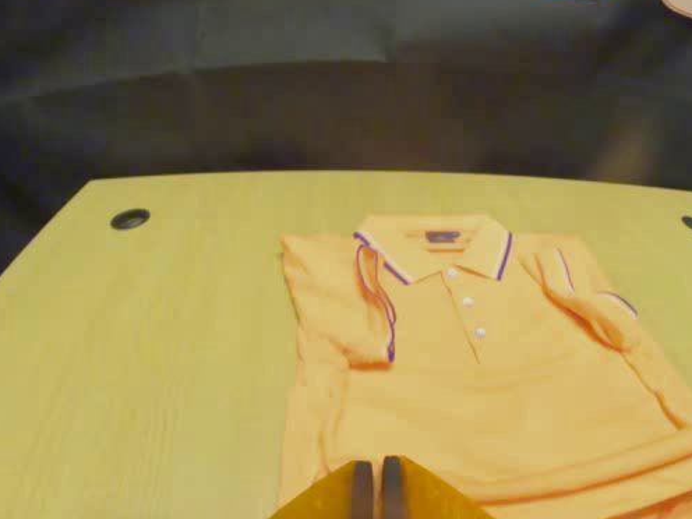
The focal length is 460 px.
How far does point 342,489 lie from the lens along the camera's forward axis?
4.34 inches

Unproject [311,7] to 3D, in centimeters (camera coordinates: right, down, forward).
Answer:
(-5.7, -42.9, 57.1)

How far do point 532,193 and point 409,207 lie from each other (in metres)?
0.219

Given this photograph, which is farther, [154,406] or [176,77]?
[176,77]

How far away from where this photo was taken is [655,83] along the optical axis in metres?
0.600

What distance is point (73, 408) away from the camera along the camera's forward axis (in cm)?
31.4

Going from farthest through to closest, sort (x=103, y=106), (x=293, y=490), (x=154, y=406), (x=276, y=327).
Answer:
(x=103, y=106)
(x=276, y=327)
(x=154, y=406)
(x=293, y=490)

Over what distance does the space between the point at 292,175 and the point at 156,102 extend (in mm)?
279

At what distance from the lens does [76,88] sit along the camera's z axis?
640 mm

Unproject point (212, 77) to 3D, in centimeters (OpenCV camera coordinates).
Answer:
(-21.6, -33.0, 63.7)

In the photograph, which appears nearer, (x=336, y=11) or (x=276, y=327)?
(x=276, y=327)

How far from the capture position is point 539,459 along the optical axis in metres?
0.274

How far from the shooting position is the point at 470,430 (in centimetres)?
30.3

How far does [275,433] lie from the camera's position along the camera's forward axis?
307 millimetres

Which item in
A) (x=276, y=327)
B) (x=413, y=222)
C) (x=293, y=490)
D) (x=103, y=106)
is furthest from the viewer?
(x=103, y=106)

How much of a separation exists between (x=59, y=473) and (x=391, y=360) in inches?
11.87

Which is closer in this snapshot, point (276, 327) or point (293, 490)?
point (293, 490)

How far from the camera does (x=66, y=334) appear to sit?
15.32 inches

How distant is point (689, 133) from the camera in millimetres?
651

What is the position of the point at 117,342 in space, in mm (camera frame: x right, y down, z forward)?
(-221, 88, 384)

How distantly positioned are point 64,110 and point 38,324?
507 mm

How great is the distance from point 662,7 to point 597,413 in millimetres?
763

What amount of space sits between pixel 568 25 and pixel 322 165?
0.493 m
